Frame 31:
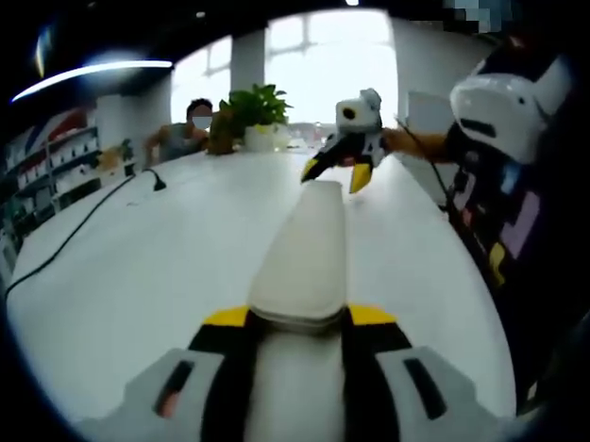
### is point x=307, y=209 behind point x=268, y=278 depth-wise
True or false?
True.

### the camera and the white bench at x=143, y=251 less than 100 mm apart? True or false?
False.

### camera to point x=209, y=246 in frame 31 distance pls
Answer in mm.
195

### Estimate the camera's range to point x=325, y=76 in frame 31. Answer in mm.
2065

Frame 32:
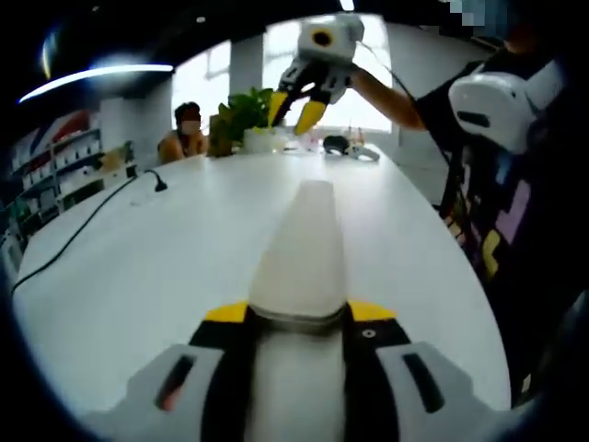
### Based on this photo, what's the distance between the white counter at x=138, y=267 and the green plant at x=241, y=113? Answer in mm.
931

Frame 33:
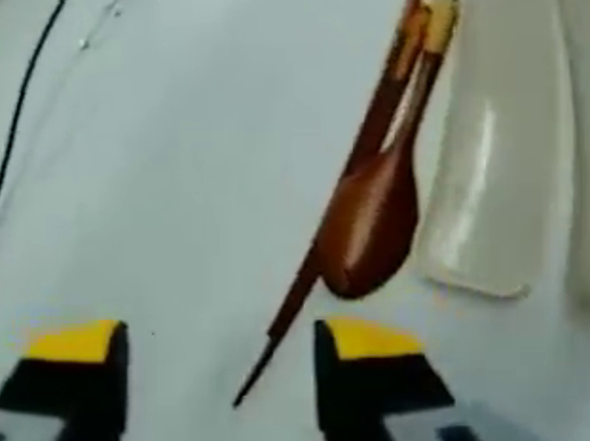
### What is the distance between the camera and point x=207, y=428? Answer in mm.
164

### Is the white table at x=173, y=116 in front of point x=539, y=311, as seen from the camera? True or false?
False.

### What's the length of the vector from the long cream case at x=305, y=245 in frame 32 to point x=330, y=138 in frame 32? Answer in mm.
761

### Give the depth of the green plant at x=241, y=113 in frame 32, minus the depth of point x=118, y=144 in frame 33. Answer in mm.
599

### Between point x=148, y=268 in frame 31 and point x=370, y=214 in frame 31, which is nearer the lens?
point x=148, y=268 in frame 31

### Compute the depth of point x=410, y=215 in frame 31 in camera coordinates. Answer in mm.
248

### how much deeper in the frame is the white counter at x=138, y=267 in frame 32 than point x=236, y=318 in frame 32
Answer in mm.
61

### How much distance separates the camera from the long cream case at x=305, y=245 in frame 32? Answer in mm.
140

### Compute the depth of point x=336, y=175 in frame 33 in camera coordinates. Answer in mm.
192

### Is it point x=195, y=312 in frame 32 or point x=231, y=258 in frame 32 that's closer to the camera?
point x=195, y=312 in frame 32

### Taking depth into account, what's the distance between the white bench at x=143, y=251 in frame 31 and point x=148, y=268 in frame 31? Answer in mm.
43

